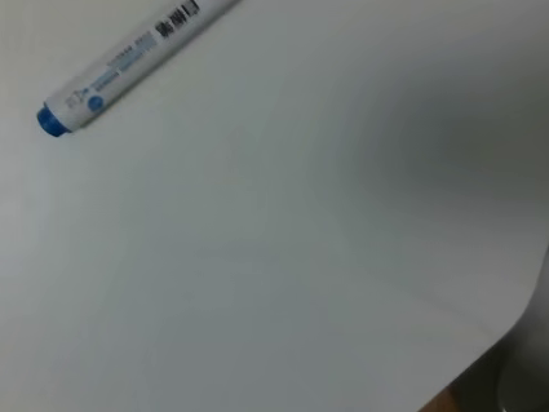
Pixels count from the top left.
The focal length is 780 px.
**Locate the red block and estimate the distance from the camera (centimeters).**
This image doesn't seem to have a red block in it.

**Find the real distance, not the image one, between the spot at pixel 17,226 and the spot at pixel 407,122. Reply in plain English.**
As the crow flies, the spot at pixel 17,226 to the spot at pixel 407,122 is 16.7 cm.

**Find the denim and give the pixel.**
This photo doesn't show any denim.

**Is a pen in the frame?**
yes

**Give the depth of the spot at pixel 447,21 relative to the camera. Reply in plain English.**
The spot at pixel 447,21 sits 31.7 cm from the camera.

